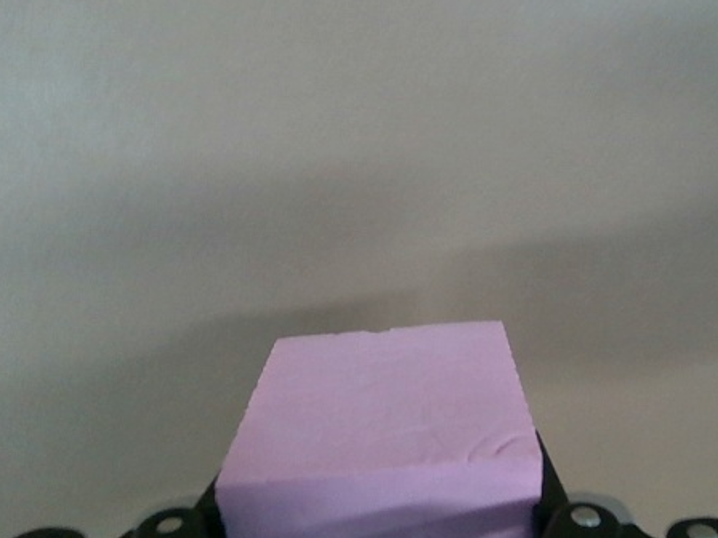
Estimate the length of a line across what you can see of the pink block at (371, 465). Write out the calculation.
True span ~ 5.9 cm
Edges: (223, 465), (540, 465)
Span in the image = 540 - 223 = 317 px
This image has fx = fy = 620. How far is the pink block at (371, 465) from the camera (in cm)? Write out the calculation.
Distance = focal length * true span / span in the image = 620 * 5.9 / 317 = 11.5 cm
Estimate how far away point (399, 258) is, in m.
0.257
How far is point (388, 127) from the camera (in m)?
0.243
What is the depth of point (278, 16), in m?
0.232
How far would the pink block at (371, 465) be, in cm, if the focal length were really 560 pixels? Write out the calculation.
Distance = focal length * true span / span in the image = 560 * 5.9 / 317 = 10.4 cm
